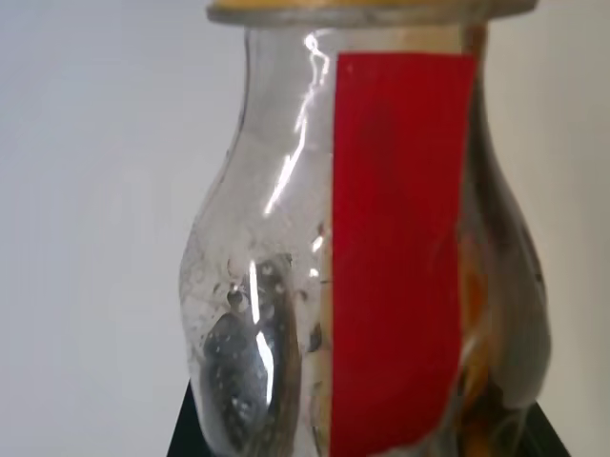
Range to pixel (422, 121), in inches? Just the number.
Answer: 5.8
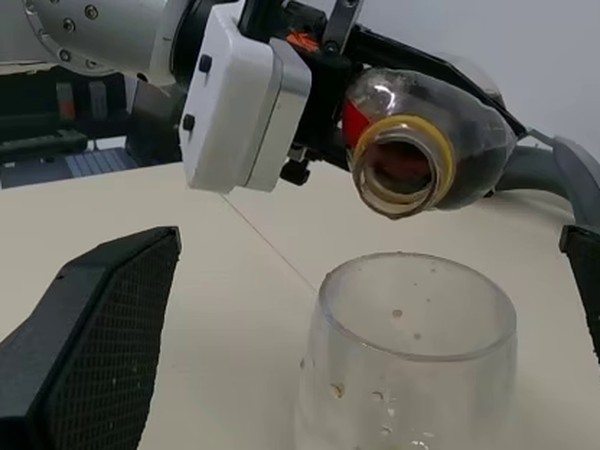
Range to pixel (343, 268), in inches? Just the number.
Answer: 10.2
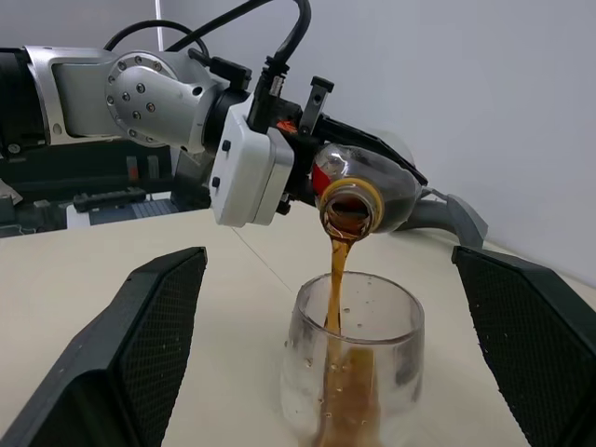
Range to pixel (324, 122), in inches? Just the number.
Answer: 8.3
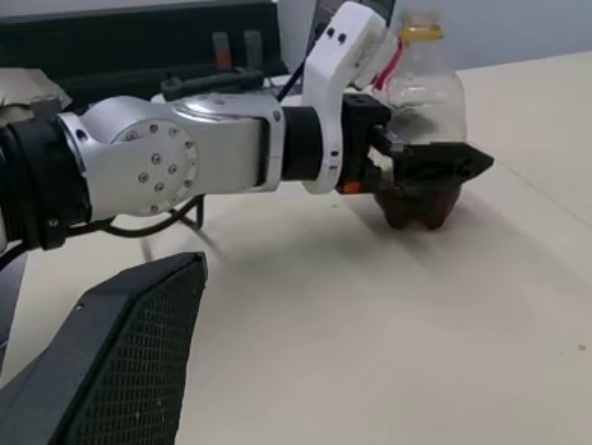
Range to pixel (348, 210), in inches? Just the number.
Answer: 18.5
